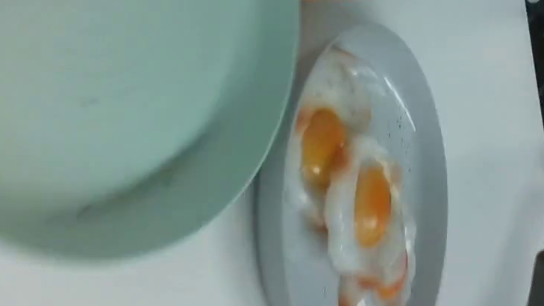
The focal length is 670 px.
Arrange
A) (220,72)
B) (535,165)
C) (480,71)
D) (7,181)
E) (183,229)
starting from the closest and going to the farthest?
(7,181) < (183,229) < (220,72) < (480,71) < (535,165)

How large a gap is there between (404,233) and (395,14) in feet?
0.45

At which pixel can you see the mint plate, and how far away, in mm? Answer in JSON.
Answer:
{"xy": [48, 43], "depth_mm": 203}

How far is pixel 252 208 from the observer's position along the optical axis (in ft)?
0.92

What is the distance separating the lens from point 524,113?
0.66 m

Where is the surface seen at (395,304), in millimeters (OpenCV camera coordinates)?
(69, 85, 375)

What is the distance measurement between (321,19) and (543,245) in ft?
1.63

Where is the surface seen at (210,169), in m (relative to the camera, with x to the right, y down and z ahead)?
(-0.022, 0.006, 0.246)

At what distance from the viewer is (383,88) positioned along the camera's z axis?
15.05 inches

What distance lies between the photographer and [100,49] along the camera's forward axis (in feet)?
0.72

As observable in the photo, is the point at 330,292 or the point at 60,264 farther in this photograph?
the point at 330,292

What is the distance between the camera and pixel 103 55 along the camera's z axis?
0.719ft

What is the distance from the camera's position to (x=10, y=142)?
0.19 m

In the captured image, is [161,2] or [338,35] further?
[338,35]

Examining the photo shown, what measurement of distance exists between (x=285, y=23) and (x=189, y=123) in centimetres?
6.1

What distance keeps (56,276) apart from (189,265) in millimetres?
56

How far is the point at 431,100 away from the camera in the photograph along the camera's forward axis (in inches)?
15.86

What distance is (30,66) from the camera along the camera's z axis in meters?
0.20
